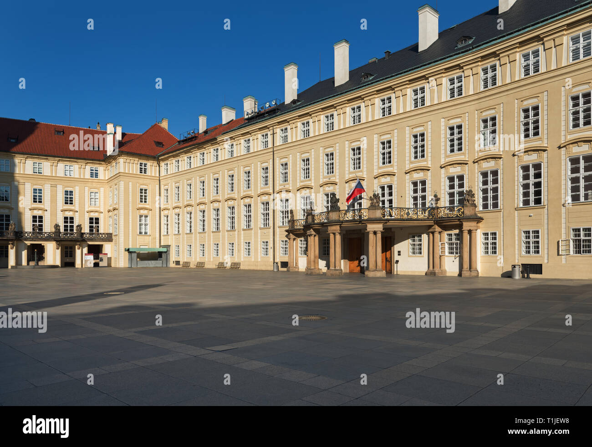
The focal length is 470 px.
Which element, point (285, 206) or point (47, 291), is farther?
point (285, 206)

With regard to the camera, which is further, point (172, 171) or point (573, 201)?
point (172, 171)

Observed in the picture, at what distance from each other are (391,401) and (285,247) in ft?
137

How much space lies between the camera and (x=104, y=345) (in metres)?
9.39

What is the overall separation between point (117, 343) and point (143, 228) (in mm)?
57715

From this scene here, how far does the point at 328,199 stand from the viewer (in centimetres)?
4316

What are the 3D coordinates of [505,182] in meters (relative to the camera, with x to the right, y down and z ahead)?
(13.88, -2.70, 31.22)

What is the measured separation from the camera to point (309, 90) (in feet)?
171

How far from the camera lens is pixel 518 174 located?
30.6 meters

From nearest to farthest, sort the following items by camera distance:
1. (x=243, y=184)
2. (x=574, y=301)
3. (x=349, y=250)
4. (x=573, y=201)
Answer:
(x=574, y=301) → (x=573, y=201) → (x=349, y=250) → (x=243, y=184)

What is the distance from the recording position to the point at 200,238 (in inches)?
2338

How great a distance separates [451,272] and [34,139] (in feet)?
196

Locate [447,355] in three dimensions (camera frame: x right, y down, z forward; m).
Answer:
(2.68, 2.33, 8.32)

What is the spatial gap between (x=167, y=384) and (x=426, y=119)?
3330 centimetres

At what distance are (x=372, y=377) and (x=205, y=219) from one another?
5355 centimetres

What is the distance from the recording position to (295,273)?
132ft

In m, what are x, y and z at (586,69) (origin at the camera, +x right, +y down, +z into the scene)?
(17.08, -9.05, 27.64)

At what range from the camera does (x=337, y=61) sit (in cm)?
4753

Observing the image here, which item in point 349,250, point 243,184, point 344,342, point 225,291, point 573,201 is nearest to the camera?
point 344,342

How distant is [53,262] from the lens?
2501 inches

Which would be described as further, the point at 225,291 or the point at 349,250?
the point at 349,250

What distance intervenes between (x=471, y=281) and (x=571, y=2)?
18.9m

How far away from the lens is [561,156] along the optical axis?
28.6 m
